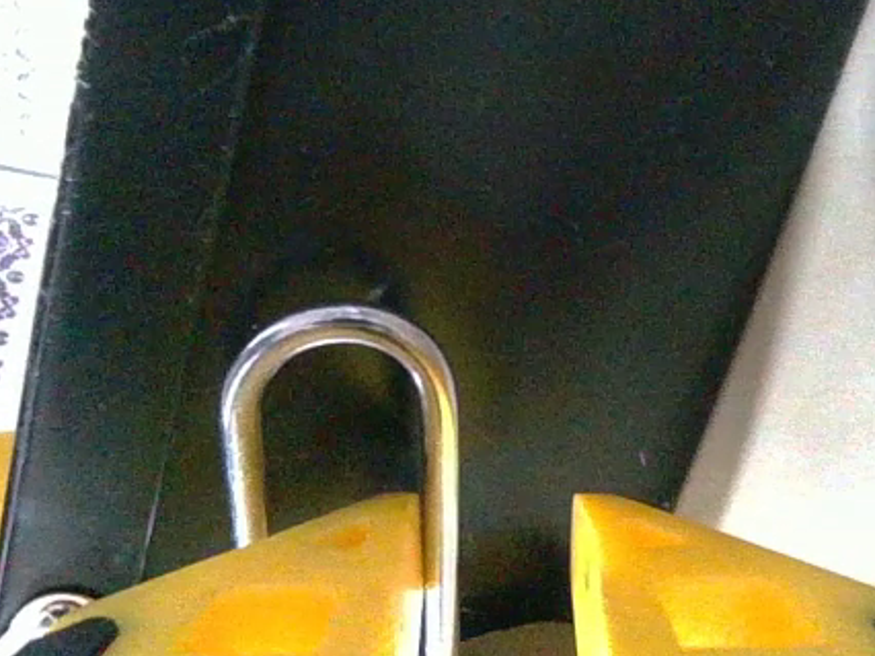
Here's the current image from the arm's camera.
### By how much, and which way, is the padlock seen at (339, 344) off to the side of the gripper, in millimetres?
Probably 17 mm left.

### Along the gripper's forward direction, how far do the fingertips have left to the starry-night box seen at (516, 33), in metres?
Something like 0.016 m.

